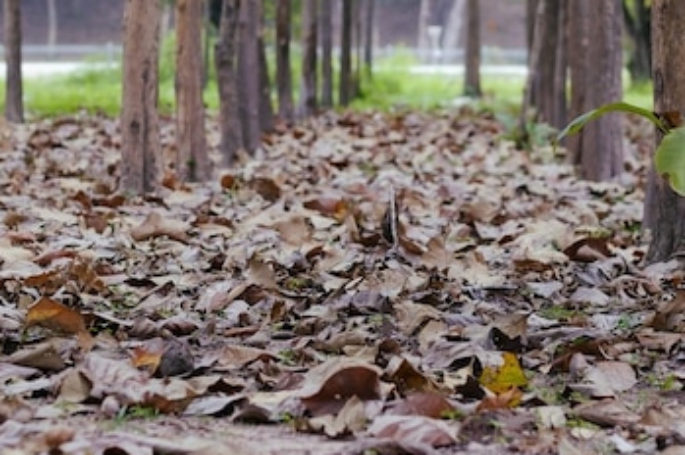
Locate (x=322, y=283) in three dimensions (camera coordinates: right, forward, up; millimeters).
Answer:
(-78, 5758, -223)

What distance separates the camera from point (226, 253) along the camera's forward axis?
6.43m

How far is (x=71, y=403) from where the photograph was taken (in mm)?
3975

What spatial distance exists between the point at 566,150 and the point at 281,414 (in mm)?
9286

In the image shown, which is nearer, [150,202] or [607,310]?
[607,310]

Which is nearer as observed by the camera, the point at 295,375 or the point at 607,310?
the point at 295,375

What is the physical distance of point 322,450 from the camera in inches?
140

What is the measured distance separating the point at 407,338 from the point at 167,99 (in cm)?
1878

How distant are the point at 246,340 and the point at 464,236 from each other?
7.89 ft

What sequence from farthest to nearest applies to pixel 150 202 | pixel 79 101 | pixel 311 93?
pixel 79 101, pixel 311 93, pixel 150 202

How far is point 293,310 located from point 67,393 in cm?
140

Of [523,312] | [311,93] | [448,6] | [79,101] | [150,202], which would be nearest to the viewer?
[523,312]

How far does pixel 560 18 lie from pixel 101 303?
30.8 feet

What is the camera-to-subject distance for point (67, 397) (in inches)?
158

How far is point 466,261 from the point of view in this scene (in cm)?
615

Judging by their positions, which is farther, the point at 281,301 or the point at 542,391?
the point at 281,301

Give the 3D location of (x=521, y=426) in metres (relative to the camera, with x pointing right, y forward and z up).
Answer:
(0.48, 3.84, -0.53)

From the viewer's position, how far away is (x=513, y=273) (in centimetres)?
611

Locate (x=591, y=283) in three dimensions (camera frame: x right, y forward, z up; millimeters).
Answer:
(1024, 5912, -230)

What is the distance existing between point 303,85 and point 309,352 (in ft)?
44.0

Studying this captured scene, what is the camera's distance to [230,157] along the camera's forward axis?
11939 mm

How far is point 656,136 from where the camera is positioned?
644 centimetres

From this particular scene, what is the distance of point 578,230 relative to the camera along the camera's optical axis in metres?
7.08
